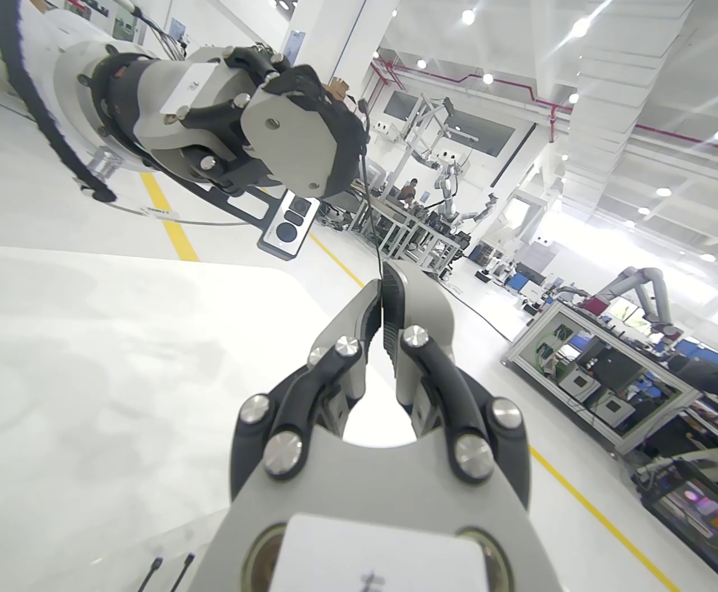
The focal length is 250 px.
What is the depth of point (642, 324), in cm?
285.0
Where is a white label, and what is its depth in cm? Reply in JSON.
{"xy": [325, 554], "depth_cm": 4.3}
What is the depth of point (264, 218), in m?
0.227
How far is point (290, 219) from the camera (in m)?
0.234
